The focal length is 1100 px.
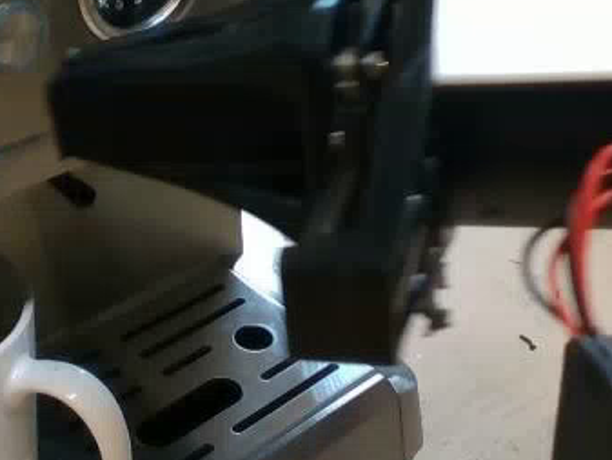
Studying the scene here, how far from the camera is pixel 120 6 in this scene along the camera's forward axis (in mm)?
303

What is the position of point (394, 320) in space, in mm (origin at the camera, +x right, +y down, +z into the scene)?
(14, 15, 179)

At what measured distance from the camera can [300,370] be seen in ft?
1.668

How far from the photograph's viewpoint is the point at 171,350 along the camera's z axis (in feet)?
1.673

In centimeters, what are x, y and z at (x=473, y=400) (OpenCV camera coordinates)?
(8.7, 8.9, 59.1)

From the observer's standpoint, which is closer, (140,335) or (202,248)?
(140,335)

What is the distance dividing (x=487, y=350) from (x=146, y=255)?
0.212m

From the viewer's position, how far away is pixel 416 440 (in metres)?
0.530

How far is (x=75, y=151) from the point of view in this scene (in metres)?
0.254

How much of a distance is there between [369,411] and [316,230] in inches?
12.72

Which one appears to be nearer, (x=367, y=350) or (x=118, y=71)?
(x=367, y=350)

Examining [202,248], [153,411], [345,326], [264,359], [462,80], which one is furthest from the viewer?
[202,248]

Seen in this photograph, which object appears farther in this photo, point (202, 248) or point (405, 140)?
point (202, 248)

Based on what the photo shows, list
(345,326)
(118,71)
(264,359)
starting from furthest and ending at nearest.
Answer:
(264,359), (118,71), (345,326)

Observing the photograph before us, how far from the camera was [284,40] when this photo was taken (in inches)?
8.67

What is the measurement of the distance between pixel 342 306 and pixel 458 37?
0.059 m

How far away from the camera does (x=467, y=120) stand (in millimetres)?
208

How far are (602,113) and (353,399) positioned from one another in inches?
12.30

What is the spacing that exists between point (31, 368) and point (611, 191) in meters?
0.229

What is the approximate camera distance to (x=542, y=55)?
0.656 feet

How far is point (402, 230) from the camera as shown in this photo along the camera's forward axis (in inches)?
7.15

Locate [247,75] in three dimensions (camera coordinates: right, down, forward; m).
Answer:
(-0.012, -0.032, 0.224)

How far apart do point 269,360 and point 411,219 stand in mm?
333
